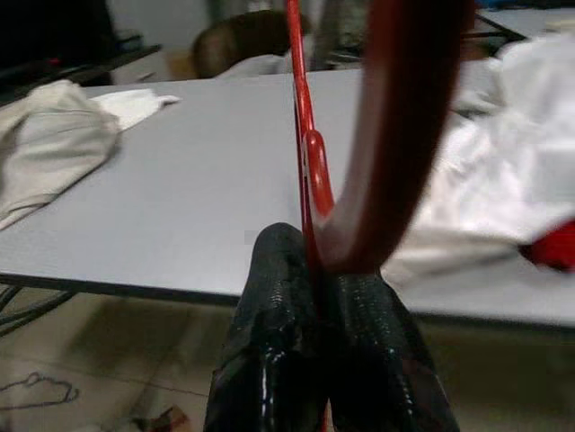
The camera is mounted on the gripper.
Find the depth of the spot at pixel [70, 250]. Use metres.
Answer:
0.337 m
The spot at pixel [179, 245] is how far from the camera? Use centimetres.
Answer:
32.8 cm
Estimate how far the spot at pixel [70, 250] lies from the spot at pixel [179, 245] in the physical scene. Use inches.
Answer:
4.2 in
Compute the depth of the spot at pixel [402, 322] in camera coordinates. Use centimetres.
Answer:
6.5 cm
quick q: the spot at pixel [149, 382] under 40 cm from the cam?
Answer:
no
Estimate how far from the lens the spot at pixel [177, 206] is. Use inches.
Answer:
15.0 in
